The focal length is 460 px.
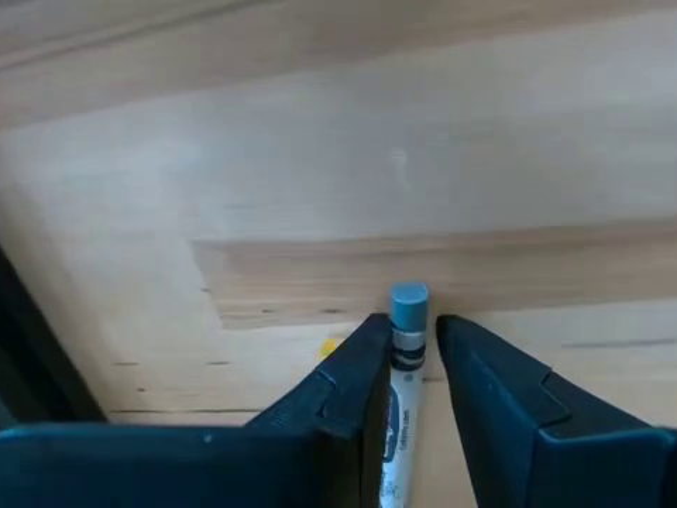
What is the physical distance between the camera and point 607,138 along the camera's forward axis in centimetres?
7.7

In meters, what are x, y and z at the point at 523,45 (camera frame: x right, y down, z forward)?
(0.031, -0.035, 0.073)

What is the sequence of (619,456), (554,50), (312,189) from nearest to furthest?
(619,456) < (554,50) < (312,189)

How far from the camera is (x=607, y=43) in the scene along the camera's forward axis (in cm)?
7.0

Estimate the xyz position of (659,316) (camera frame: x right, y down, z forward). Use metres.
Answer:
(0.069, 0.014, 0.091)

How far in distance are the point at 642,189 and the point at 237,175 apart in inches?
3.09

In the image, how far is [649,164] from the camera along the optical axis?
77 millimetres

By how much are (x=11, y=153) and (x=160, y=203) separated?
33mm

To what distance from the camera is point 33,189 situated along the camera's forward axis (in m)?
0.107

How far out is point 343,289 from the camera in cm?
10.3

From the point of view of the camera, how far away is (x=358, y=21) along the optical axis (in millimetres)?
77

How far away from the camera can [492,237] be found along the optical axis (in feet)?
0.296

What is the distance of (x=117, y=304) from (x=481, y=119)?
9.7cm

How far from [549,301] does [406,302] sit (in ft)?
0.102

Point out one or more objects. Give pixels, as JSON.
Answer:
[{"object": "yellow crayon", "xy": [332, 346]}]

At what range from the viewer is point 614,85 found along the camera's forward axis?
0.238 ft

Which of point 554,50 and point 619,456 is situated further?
point 554,50

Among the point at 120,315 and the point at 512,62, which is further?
the point at 120,315
